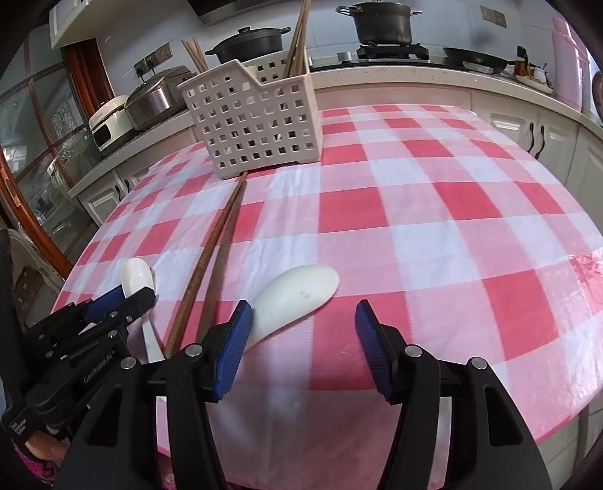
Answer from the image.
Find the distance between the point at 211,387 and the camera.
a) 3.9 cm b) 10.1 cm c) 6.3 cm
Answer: c
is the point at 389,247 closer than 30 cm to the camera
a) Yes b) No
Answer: a
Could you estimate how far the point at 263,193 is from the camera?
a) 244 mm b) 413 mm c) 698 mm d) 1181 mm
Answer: a
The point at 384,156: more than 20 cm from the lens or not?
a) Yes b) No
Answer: a
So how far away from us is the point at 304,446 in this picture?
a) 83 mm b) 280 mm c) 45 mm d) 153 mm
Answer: a
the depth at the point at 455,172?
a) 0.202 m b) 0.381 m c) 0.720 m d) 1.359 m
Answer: a
